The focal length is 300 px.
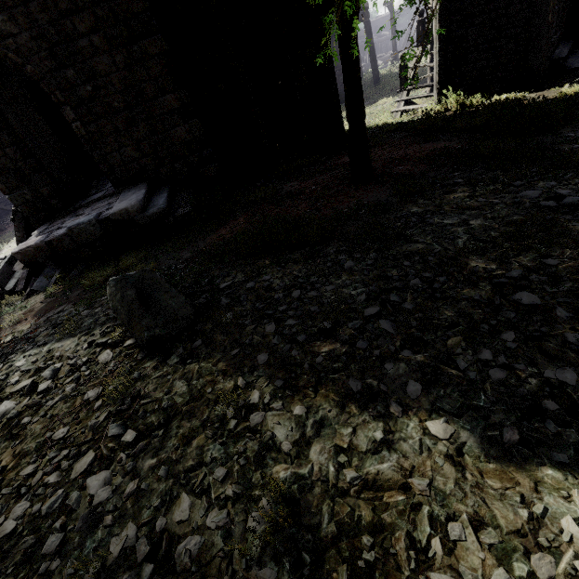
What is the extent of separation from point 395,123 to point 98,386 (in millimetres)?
13048

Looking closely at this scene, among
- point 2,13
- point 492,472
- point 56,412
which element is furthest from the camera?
point 2,13

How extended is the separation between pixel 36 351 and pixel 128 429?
123 inches

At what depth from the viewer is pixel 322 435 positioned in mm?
2359

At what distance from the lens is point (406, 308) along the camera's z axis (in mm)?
3209

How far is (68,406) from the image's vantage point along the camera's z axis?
3428mm

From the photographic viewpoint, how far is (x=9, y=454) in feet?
10.1

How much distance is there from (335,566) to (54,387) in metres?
3.84

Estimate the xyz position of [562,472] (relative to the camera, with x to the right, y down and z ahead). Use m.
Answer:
(1.64, 1.10, 1.80)

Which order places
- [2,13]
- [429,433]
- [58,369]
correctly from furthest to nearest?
[2,13] → [58,369] → [429,433]

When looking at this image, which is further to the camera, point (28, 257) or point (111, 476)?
point (28, 257)

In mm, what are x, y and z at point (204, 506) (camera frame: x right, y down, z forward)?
(-602, 1545, 2137)

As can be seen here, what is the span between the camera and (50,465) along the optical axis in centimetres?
277

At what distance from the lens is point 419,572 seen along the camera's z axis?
5.28 ft

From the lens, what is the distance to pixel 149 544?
6.63 ft

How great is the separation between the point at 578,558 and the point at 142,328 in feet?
13.3

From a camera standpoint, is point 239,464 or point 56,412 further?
point 56,412

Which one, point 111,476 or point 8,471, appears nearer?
point 111,476

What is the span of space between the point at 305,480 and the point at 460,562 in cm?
96

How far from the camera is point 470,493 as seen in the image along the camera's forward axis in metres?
1.83

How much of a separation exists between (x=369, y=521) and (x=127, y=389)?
2.80 m

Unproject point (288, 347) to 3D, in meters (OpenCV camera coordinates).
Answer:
(-0.01, 0.62, 3.22)

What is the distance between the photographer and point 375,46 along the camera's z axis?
52.9 meters
